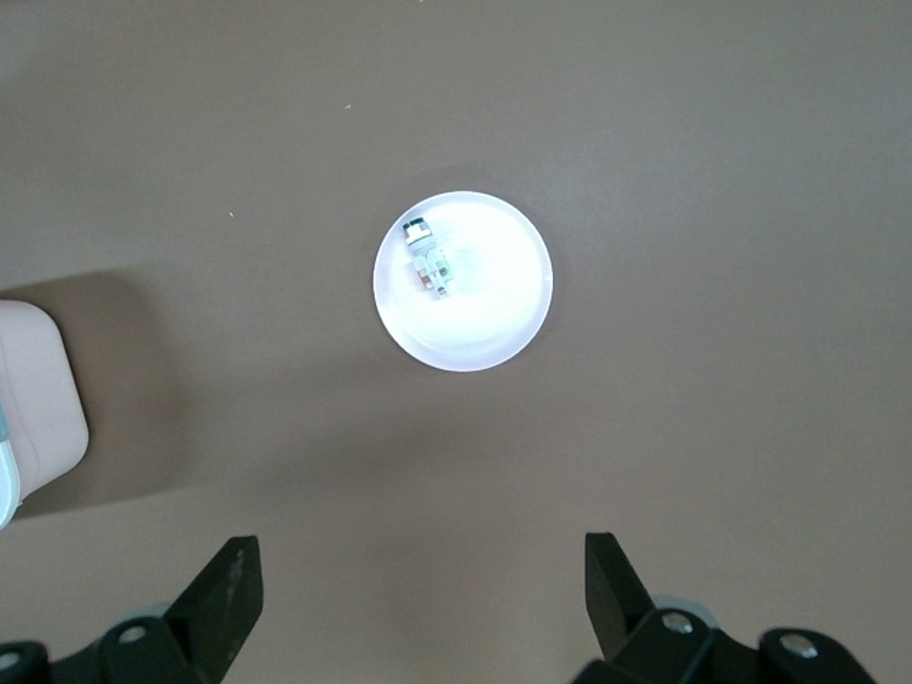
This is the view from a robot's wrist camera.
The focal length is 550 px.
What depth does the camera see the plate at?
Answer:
0.587 m.
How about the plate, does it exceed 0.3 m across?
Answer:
No.
